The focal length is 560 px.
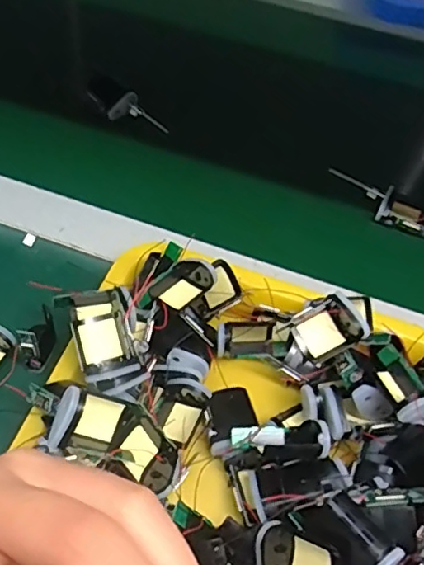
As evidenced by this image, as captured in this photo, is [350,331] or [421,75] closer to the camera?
[350,331]

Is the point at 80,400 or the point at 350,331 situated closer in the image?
the point at 80,400

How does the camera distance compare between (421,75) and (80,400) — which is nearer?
(80,400)

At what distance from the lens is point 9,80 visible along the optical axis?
804 mm

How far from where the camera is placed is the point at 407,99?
0.743 metres

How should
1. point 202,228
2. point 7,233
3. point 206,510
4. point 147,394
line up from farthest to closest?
point 202,228, point 7,233, point 147,394, point 206,510

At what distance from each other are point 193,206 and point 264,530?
354mm

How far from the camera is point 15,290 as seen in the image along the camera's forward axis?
0.442 m

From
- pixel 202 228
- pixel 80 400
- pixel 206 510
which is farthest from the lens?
pixel 202 228

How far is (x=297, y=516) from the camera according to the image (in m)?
0.316

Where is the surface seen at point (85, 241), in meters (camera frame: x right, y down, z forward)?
(-0.106, -0.034, 0.464)

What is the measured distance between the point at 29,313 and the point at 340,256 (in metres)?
0.286

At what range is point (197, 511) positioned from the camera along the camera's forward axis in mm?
325

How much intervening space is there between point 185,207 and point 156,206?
0.102ft

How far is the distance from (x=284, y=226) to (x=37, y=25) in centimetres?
48.8

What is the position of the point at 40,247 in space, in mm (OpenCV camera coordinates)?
(-143, -29, 459)

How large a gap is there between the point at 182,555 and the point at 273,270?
0.359 meters

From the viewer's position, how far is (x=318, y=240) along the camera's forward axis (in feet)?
1.792

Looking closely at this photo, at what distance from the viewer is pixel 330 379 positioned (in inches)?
15.30

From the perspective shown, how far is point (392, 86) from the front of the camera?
2.428 feet

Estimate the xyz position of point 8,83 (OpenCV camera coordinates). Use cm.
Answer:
(-29.7, -28.9, 80.7)

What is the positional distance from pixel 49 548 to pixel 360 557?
0.727 feet

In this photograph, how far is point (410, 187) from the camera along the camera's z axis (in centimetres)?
77.4
